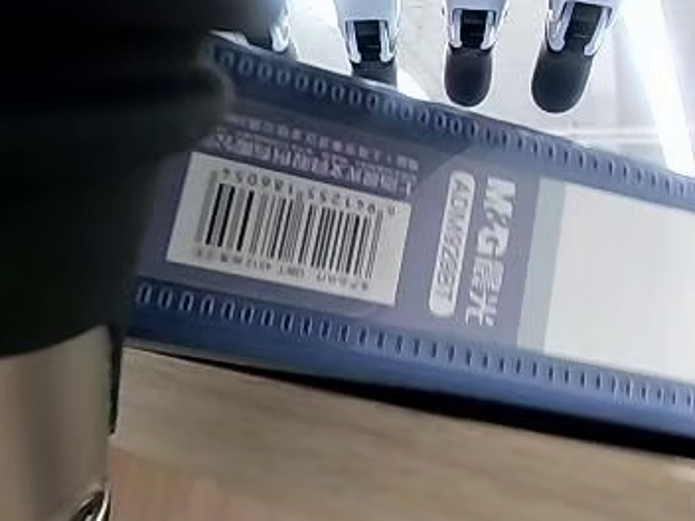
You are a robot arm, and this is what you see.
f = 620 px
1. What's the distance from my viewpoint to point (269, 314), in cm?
9.3 cm.
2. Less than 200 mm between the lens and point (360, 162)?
Yes.
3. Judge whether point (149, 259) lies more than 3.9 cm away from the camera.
Yes.
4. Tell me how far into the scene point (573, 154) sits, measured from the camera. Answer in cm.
9.4 cm.
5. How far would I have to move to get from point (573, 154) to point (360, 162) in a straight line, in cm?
3.2 cm.
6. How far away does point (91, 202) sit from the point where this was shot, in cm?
5.5 cm.
